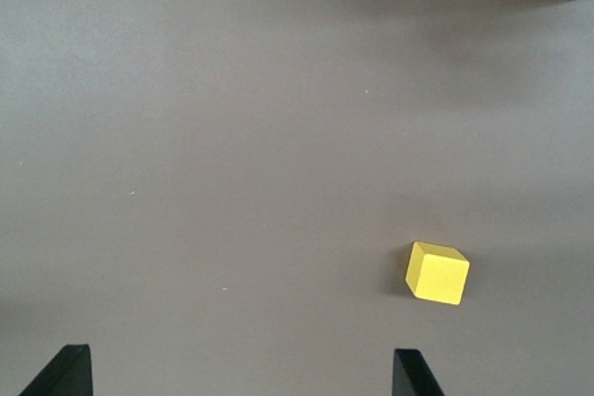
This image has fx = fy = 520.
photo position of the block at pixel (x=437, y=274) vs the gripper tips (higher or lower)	higher
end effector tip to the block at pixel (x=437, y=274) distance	41.3 cm
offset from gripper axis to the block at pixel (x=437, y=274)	right by 17.8 cm, down by 8.7 cm
